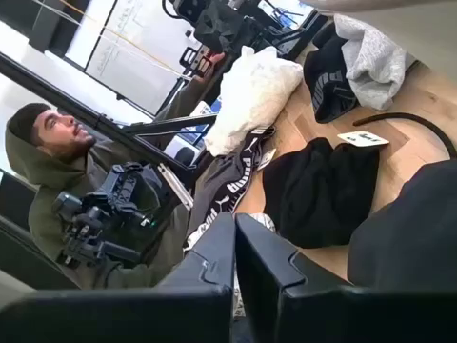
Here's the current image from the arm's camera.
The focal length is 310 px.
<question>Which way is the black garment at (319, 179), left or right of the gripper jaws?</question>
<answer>Right</answer>
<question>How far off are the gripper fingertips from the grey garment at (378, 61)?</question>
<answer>29.4 cm</answer>
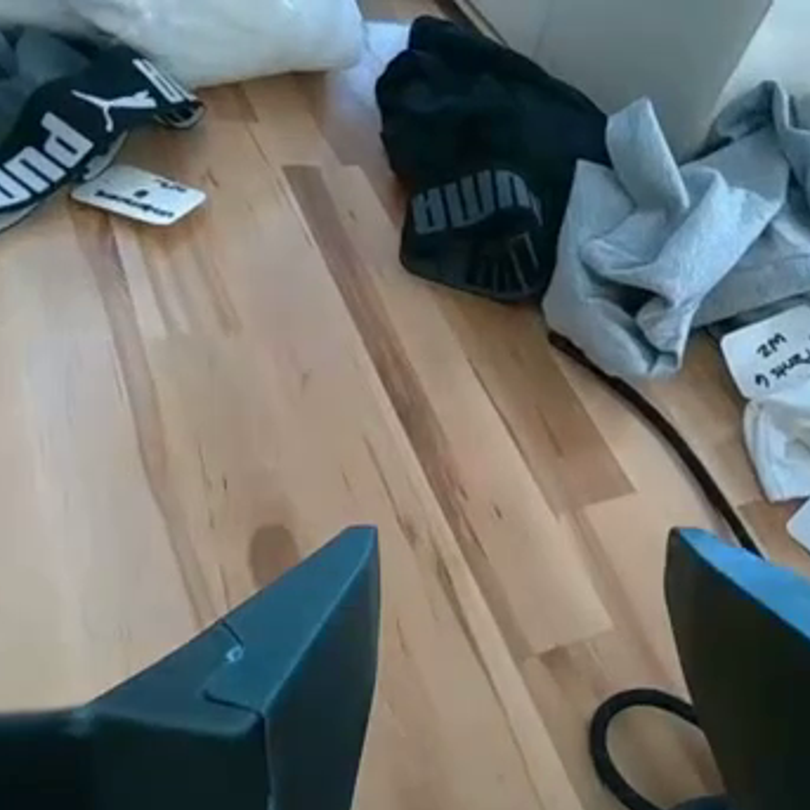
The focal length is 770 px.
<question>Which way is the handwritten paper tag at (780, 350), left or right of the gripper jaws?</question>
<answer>Right</answer>
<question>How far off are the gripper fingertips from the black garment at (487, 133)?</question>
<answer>32.0 cm</answer>
